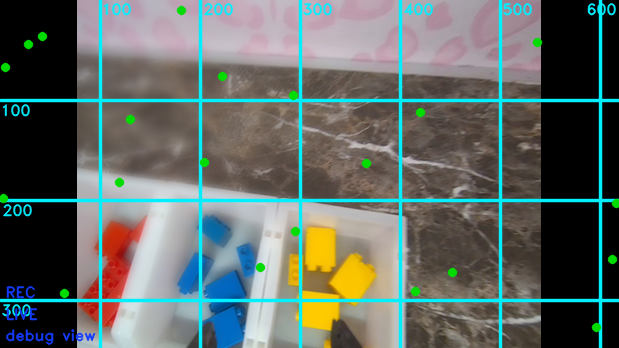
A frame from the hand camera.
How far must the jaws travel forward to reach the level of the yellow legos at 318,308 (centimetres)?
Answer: 11.4 cm
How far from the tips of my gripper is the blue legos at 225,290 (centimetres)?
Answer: 20.2 cm
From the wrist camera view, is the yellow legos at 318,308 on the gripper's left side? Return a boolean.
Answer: False
